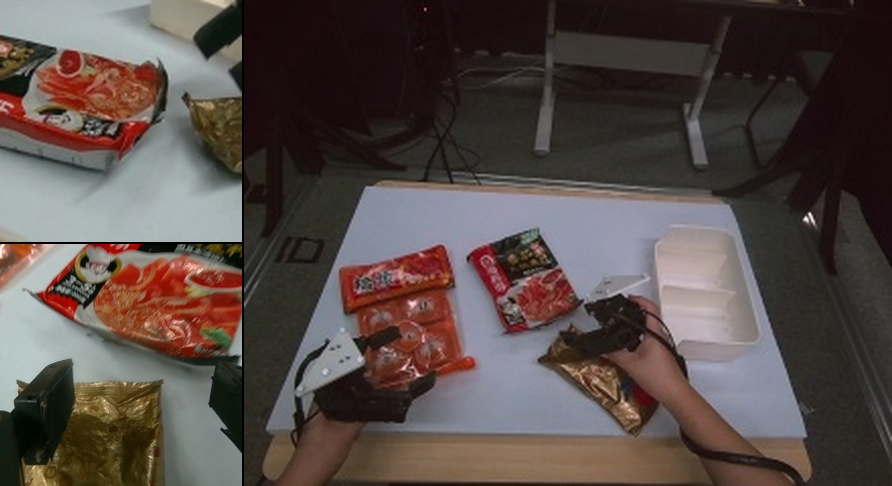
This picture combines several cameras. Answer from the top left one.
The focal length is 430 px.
> please estimate depth for pixel (215, 123)
A rough figure will do.
~0.31m
> Estimate the camera's range to pixel (90, 209). A rough figure will do.
~0.25m
> Estimate the true distance between pixel (125, 49) and pixel (59, 186). A rough figure will do.
~0.24m
> Looking at this photo, is pixel (59, 186) farther from the camera than pixel (36, 63)?
no
